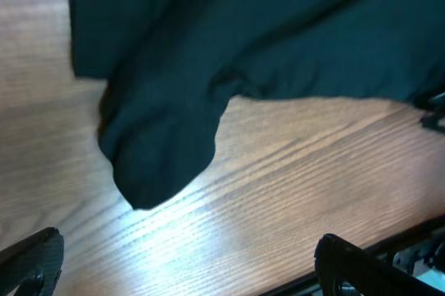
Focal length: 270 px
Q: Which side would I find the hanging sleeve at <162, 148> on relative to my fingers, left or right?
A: left
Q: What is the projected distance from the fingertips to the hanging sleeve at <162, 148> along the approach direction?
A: 0.146m
